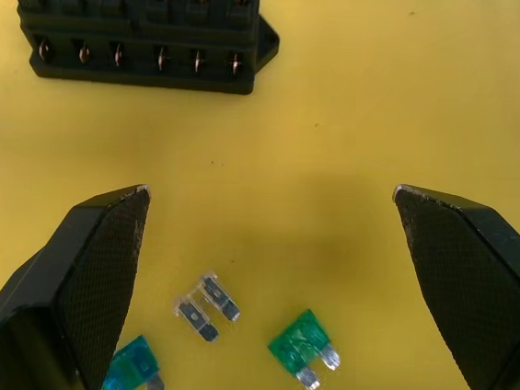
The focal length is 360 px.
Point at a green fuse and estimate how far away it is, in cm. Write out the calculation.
Location: (305, 341)
Edges: (288, 370), (327, 334)
Apparent size = √((327 − 288)² + (370 − 334)²) = 53 px
True size ≈ 1.5 cm
Distance from the camera = focal length × true size / apparent size = 360 × 1.5 / 53 = 10.2 cm
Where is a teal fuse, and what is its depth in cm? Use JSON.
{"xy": [132, 367], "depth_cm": 10.2}
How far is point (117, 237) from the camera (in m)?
0.078
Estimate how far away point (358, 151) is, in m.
0.137
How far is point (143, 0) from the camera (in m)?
0.131
